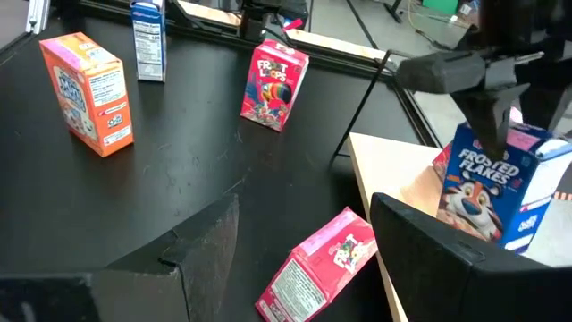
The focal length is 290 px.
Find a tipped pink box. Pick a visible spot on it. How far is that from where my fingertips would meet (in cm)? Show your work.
Where the fingertips would meet: pixel (312, 209), depth: about 10.9 cm
Tipped pink box: pixel (319, 265), depth: about 20.1 cm
Forward = object depth - fingertip depth = 20.1 - 10.9 = 9.2 cm
Right of the fingertips: about 1.4 cm
Down from the fingertips: about 5.4 cm
Distance = sqrt(forward^2 + right^2 + down^2) = sqrt(9.2^2 + 1.4^2 + 5.4^2) = 10.8 cm
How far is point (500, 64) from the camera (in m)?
0.192
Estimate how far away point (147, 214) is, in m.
0.322
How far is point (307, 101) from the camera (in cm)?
56.4
